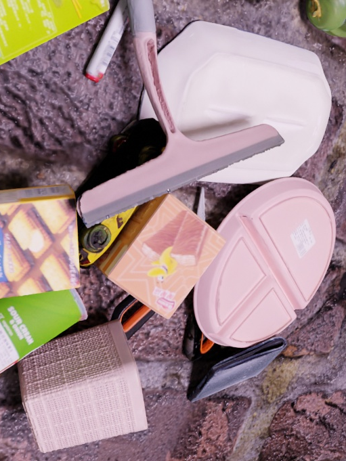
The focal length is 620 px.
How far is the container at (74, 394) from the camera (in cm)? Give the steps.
Endpoints: (21, 400), (137, 373)
Actual span: about 12.0 cm
Span in pixels = sqrt((137 - 21)^2 + (400 - 373)^2) = 119 px
Depth = focal length * actual span / span in pixels = 620 * 12.0 / 119 = 62.5 cm
